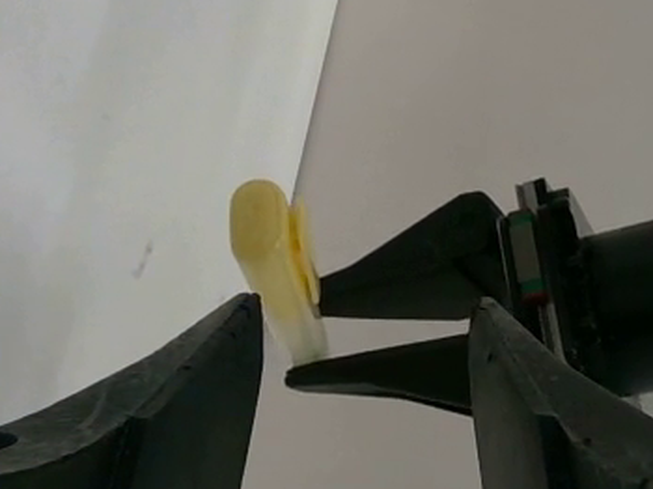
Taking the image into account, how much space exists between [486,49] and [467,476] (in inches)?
17.06

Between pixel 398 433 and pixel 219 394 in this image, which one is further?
pixel 398 433

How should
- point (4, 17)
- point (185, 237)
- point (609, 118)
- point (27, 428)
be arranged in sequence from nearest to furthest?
point (27, 428) → point (4, 17) → point (185, 237) → point (609, 118)

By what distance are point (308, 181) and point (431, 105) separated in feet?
0.500

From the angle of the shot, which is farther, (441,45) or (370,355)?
(441,45)

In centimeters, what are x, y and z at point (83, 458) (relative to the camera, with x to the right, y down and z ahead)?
(-2.3, 2.0, 7.2)

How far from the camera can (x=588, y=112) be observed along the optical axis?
2.348 ft

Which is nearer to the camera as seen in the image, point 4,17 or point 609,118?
point 4,17

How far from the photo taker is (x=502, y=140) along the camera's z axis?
28.93 inches

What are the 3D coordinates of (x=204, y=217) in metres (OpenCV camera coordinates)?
(-0.089, -0.020, 0.553)

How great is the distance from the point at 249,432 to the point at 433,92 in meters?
0.658

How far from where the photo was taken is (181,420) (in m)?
0.098

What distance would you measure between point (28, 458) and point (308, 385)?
176 millimetres

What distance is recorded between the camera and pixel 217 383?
11.5 cm

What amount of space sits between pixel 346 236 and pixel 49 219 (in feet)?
1.418

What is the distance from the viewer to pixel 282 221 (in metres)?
0.179

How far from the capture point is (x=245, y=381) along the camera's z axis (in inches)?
5.34

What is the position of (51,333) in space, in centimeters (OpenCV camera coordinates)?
(-13.9, 4.5, 38.8)

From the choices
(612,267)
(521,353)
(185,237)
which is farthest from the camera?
(185,237)

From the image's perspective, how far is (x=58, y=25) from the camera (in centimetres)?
33.6

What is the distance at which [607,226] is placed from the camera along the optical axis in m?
0.705

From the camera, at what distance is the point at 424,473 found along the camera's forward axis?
73.0 centimetres

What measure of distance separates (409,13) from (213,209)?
344mm
